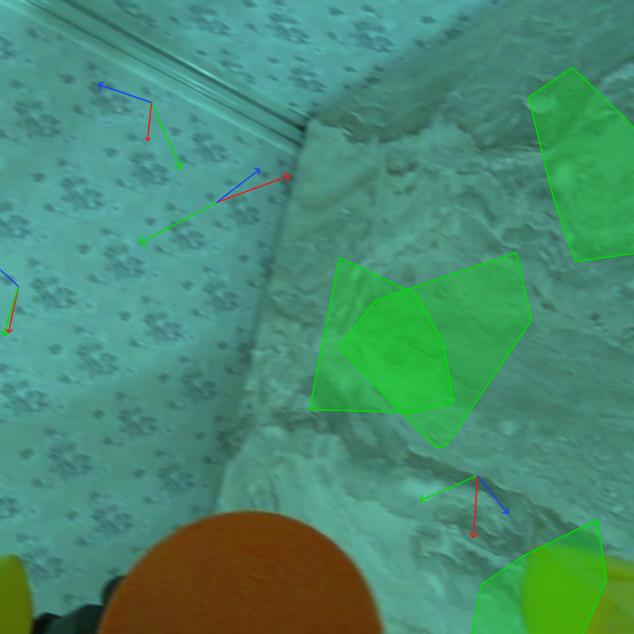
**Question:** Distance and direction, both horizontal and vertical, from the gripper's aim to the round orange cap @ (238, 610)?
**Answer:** Left: 0.006 meters; down: 0.012 meters

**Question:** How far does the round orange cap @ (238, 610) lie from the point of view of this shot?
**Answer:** 0.102 meters

